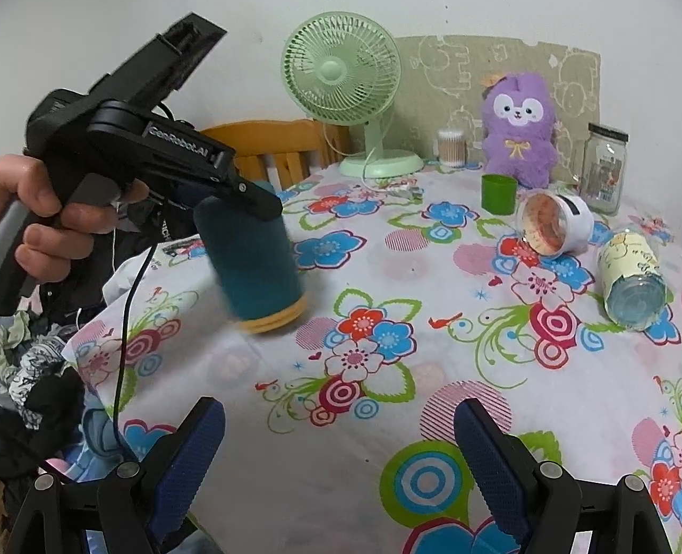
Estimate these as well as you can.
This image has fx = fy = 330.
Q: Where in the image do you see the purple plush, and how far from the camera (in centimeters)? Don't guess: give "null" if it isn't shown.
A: (519, 128), 46.1 centimetres
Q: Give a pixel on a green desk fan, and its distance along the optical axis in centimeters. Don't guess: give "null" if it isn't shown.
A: (341, 71), 46.3 centimetres
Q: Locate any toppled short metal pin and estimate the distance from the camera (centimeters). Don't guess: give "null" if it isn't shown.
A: null
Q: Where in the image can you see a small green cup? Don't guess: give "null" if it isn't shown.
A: (499, 193)
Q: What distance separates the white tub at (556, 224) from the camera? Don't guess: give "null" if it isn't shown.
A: 29.4 centimetres
